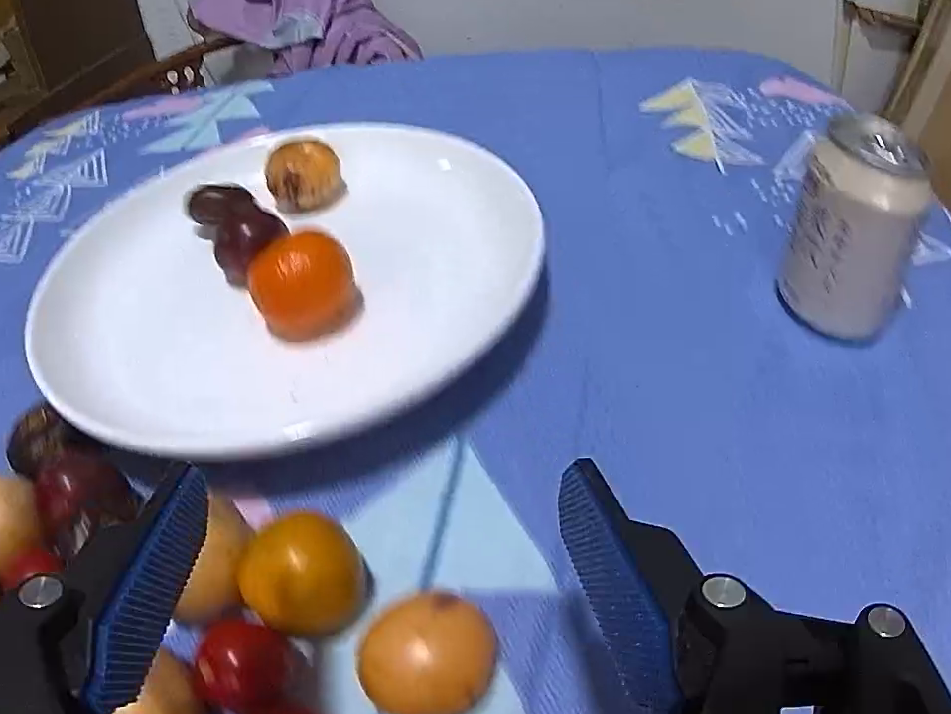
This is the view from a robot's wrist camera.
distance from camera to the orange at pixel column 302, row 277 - 10 inches
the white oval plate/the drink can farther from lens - the white oval plate
